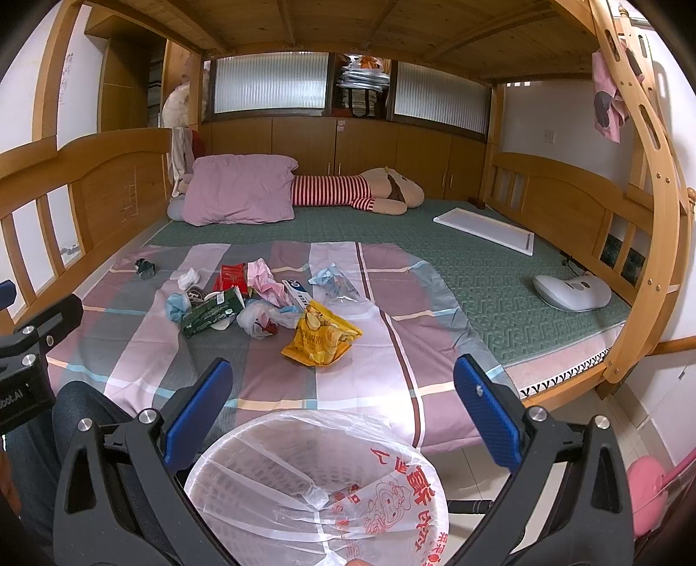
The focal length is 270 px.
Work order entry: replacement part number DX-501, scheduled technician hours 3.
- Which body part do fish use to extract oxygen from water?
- Fish use their gills to extract oxygen from water.
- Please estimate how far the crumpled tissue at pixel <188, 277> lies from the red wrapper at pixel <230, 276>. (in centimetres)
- About 13.4 cm
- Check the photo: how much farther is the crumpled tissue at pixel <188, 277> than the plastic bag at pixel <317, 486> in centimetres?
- About 22.1 cm
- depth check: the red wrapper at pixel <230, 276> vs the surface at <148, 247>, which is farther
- The surface at <148, 247>
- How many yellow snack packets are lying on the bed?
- One packet
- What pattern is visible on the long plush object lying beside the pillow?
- Red and white stripes
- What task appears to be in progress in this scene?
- Litter on the bed appears to be being cleared into a bin.
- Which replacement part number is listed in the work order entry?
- The replacement part number listed is DX-501.
